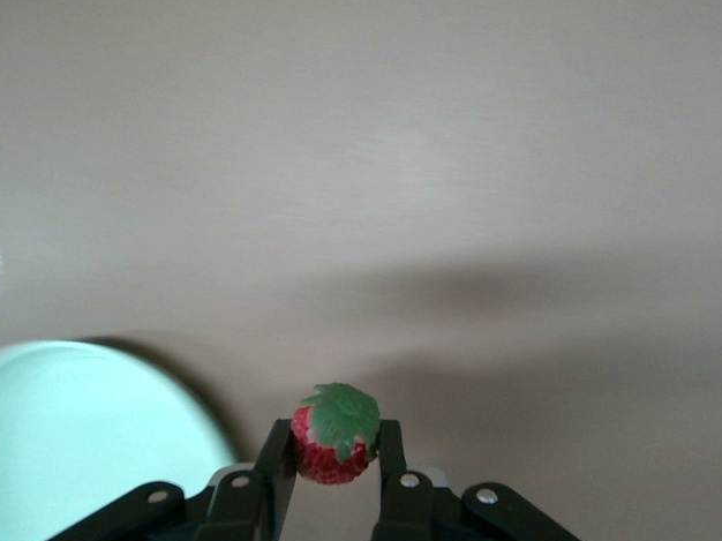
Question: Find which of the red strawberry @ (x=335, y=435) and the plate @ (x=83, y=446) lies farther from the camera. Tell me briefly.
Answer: My answer is the plate.

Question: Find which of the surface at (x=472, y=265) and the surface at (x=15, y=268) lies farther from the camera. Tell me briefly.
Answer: My answer is the surface at (x=15, y=268).

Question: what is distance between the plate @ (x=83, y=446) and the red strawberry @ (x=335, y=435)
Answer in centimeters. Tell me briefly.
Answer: Best guess: 21.6 cm.

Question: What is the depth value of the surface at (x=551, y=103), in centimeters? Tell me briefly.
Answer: 22.0 cm from the camera.

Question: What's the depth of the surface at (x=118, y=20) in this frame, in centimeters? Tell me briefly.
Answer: It's about 24.9 cm away.

